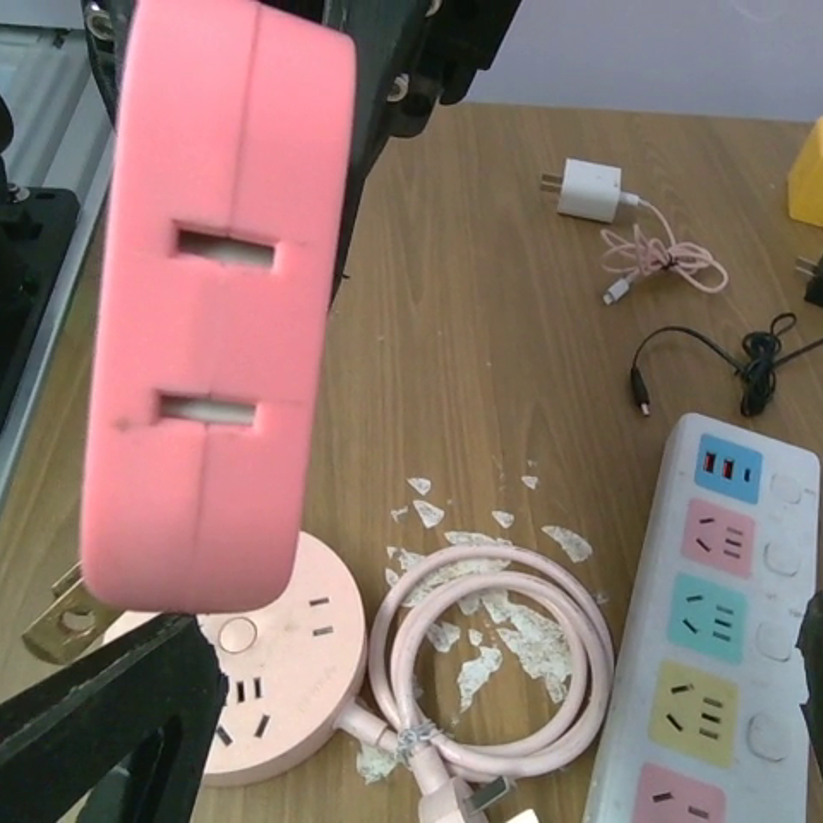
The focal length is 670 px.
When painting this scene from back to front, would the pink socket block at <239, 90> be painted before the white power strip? no
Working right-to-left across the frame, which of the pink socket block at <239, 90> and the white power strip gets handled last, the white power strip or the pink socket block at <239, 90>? the pink socket block
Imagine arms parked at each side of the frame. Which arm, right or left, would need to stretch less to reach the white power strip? right
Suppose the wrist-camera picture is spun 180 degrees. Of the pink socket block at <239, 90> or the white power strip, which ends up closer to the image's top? the white power strip
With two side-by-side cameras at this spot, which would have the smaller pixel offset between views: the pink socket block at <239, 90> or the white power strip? the white power strip
